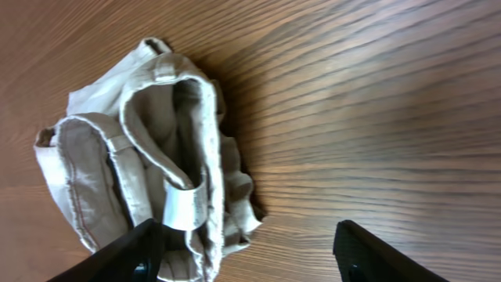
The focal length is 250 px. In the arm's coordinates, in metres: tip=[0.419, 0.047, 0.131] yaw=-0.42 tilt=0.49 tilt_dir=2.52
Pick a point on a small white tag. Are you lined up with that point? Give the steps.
Small white tag: pixel (185, 210)
Spot straight below the gripper: (327, 132)
Error right in the picture ≈ -0.091 m
Error up in the picture ≈ -0.058 m
Picture right, in the arm's axes = (cos(yaw), sin(yaw)) = (cos(-0.42), sin(-0.42)) = (0.913, -0.408)
Picture up, in the arm's axes = (-sin(yaw), cos(yaw)) = (0.408, 0.913)
Move = error right * picture right + error up * picture up = -0.091 * (0.913, -0.408) + (-0.058) * (0.408, 0.913) = (-0.107, -0.016) m
Goal = tip + move = (0.419, 0.047) + (-0.107, -0.016) = (0.312, 0.031) m
Distance to move = sqrt((-0.107)^2 + (-0.016)^2) = 0.108 m
Lined up (within 0.02 m)? 0.108 >= 0.02, so no
